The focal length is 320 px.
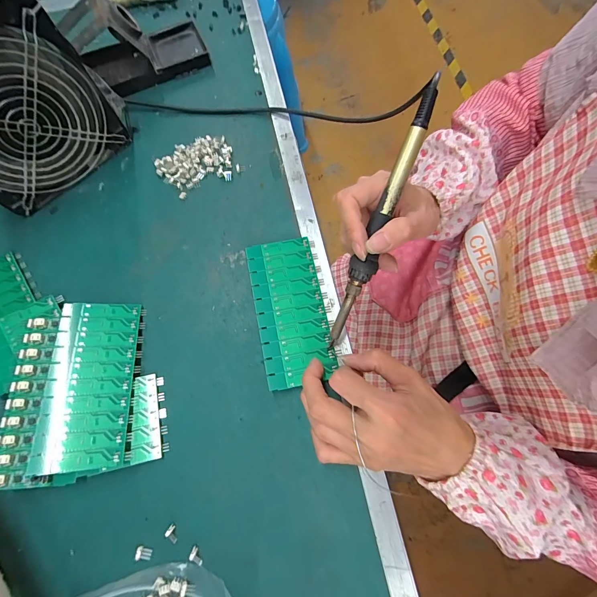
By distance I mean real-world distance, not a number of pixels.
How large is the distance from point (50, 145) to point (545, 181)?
1.460ft

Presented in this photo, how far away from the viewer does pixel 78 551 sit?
0.256 metres

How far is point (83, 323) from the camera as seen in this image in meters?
0.289

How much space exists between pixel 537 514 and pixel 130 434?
0.306 m

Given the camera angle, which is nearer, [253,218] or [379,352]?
[379,352]

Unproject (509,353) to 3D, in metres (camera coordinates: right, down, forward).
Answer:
(0.184, 0.048, 0.280)

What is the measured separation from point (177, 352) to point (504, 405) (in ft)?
1.065

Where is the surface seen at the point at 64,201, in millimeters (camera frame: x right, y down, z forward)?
(-263, -109, 360)

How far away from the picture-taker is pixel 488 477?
0.223 metres

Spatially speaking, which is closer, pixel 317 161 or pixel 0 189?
pixel 0 189

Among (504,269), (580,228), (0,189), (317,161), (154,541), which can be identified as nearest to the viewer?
(580,228)

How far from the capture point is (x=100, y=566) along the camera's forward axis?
250 millimetres

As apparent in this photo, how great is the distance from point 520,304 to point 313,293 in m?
0.167

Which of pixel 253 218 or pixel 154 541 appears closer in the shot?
pixel 154 541

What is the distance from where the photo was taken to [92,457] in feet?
0.815

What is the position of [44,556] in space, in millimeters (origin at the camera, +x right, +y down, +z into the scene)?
(-201, 204, 255)

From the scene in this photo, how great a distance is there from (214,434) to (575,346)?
27.5 cm

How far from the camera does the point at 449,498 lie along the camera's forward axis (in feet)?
0.786

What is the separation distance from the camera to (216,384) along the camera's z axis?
28.8 cm

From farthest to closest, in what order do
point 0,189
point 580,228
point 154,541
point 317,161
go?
point 317,161 → point 0,189 → point 154,541 → point 580,228

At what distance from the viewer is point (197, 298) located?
0.316 metres

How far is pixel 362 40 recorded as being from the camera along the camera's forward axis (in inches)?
59.36

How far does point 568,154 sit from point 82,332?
1.349 feet
